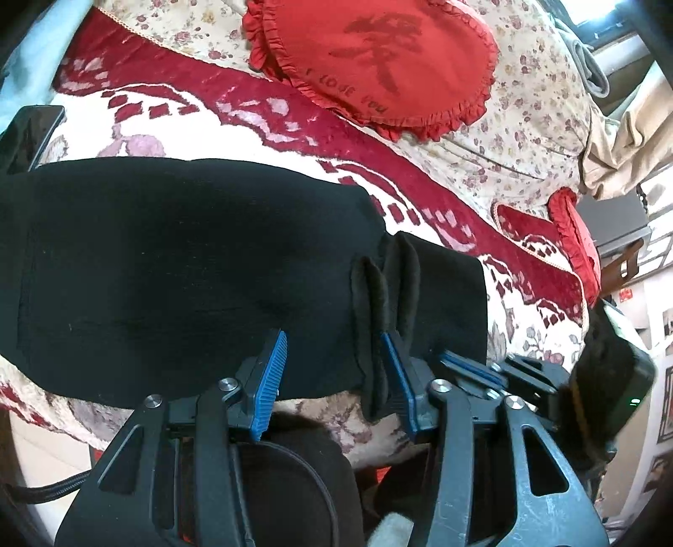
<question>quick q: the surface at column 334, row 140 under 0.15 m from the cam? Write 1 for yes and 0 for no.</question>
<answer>0</answer>
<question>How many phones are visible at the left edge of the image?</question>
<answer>There is one dark, phone-like device at the left edge.</answer>
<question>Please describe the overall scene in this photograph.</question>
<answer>A folded piece of black fabric lies across a bed covered with a red and white patterned spread, with floral bedding and a red frilled item beyond it. Black gripper jaws with blue ridged pads extend from the lower edge of the view. Other household furnishings are partly visible on the right.</answer>
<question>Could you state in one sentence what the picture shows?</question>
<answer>The picture shows black grippers with blue pads positioned at a black garment laid out on a patterned bedspread.</answer>
